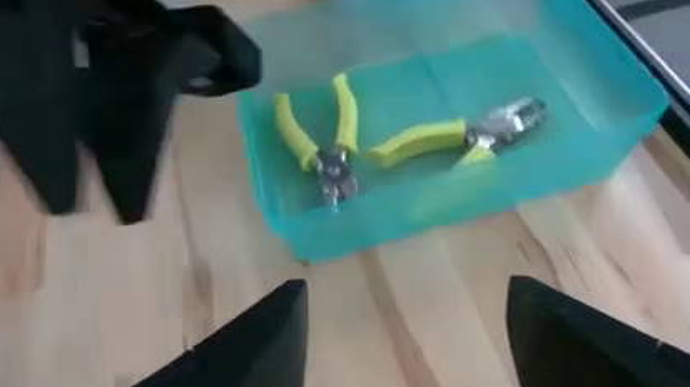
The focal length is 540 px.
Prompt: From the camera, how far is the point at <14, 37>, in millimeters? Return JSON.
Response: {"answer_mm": 167}

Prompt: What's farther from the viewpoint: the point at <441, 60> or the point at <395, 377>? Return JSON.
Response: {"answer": "point at <441, 60>"}

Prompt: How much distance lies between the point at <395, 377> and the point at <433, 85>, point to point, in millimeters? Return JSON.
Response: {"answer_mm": 236}

